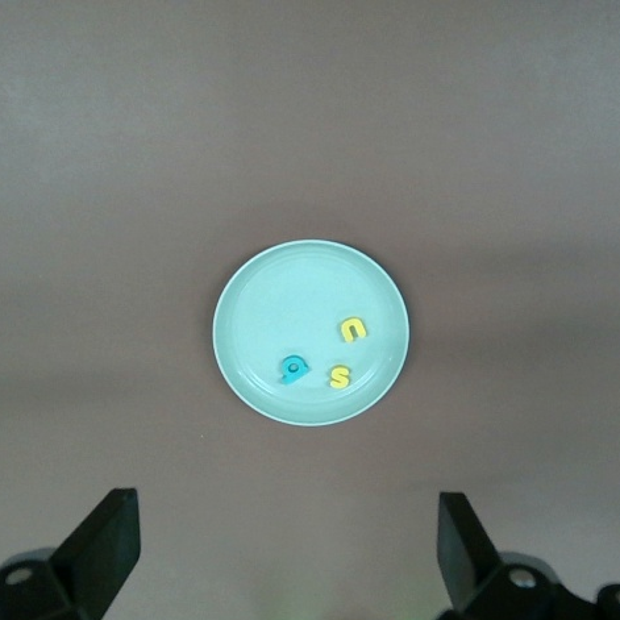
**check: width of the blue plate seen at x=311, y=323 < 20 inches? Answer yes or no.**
Yes

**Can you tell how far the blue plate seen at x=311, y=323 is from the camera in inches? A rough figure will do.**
21

